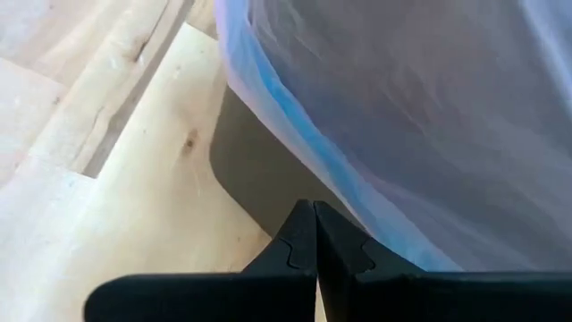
> distance from camera to pixel (184, 133)?
249 mm
> distance from camera to pixel (183, 224)?
231 mm
> distance from camera to pixel (137, 63)?
244 mm
> distance from camera to pixel (176, 148)?
243 mm
> distance from camera to pixel (211, 63)?
278 mm
> distance from camera to pixel (164, 177)?
233 mm
> How far into the scene is pixel (80, 220), counting from the camera?
200 mm
> If I drew a straight line from pixel (211, 63) to pixel (183, 224), how long would it be?
153 mm
